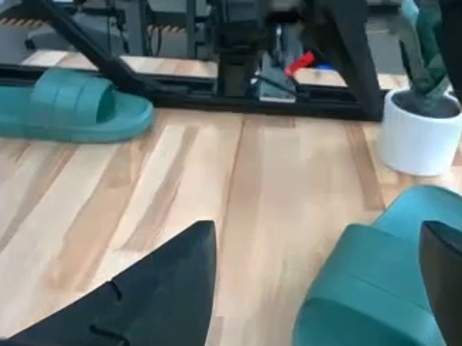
I want to know the distance between the gripper fingertips and the potted plant at 423,122. -> 42.9 centimeters
